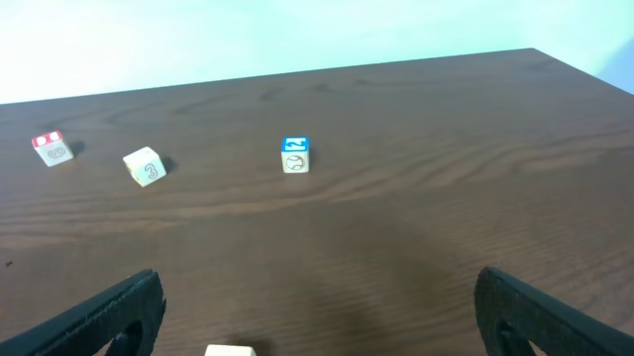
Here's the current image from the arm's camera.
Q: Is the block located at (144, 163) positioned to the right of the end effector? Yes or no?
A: No.
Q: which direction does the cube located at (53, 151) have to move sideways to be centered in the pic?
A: right
